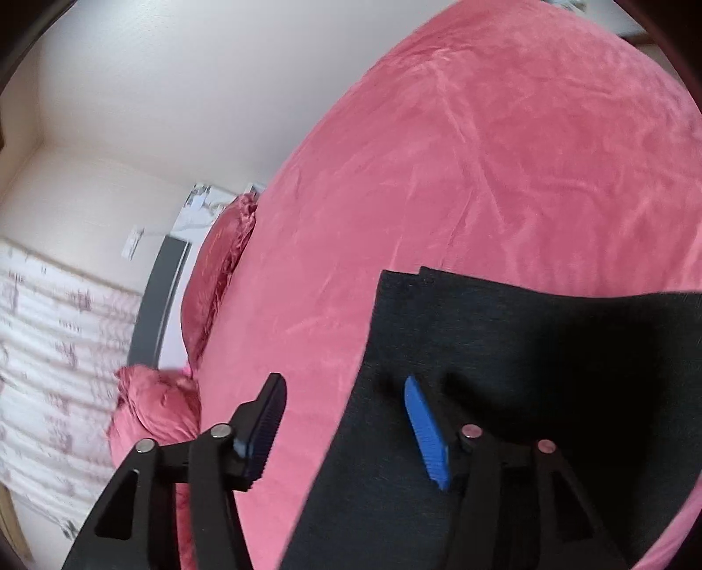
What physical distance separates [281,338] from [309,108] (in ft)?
4.686

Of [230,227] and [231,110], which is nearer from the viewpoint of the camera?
[230,227]

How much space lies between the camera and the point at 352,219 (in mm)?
333

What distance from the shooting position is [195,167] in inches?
63.54

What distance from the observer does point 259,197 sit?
104.8 cm

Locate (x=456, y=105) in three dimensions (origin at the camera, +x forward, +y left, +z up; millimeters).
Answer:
(219, -123, 221)

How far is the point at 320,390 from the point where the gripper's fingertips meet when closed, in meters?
0.169

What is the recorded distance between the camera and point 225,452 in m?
0.067

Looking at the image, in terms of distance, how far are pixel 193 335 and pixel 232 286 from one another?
1.283ft

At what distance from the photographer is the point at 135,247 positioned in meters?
1.463

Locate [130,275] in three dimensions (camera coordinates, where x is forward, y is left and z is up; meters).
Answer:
(1.406, 1.476, 0.202)

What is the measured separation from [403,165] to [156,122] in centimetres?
195.7

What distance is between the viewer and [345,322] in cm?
28.3

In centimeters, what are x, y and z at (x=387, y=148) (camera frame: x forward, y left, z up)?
(30.5, -5.4, 20.3)

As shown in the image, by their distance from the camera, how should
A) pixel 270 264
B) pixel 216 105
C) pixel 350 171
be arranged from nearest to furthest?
pixel 350 171 → pixel 270 264 → pixel 216 105

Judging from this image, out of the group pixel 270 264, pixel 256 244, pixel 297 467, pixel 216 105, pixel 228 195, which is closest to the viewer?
pixel 297 467

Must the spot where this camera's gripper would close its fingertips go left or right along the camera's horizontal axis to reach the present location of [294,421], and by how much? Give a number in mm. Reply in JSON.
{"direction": "left", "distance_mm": 66}

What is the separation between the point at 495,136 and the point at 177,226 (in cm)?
200.8

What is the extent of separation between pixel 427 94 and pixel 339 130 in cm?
27.4

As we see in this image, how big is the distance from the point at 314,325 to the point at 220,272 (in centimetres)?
71.4

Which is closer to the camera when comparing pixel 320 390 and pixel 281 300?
pixel 320 390

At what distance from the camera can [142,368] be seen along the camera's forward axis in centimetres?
105.1

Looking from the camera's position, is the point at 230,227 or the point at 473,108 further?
the point at 230,227

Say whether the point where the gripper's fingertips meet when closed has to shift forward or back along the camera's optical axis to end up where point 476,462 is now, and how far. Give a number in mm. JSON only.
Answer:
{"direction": "back", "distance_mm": 72}

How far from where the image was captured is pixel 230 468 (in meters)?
0.061

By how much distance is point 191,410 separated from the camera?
2.593 feet

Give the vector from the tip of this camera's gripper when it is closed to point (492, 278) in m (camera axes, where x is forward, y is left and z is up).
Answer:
(0.026, -0.093, 0.053)
